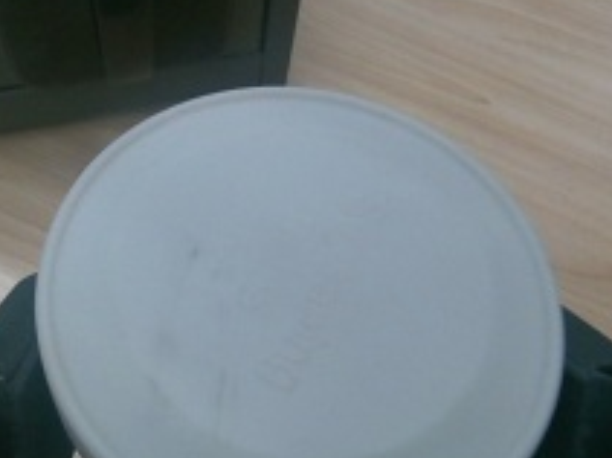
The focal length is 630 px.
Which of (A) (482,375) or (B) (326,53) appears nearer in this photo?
(A) (482,375)

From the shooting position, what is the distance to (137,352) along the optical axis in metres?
0.062

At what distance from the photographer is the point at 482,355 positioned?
0.068 m

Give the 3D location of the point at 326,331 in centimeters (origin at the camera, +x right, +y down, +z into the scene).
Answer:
(0.2, 1.1, 6.6)

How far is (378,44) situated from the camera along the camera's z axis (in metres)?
0.297

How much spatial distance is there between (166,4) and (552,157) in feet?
0.548

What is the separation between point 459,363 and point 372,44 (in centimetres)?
25.0

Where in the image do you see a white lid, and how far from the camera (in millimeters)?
(300, 326), 66 millimeters

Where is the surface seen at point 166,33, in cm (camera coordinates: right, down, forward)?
(-4.7, -6.6, 21.3)

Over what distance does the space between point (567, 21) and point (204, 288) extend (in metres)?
0.310

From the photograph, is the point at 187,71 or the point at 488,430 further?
the point at 187,71

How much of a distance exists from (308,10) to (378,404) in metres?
0.269

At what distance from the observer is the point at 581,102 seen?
11.68 inches

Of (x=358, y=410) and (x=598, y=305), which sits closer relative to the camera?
(x=358, y=410)

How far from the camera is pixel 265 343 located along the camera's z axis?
0.064m

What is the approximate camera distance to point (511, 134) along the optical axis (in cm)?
27.9

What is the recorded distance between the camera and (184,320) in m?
0.064

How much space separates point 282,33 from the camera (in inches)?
9.16
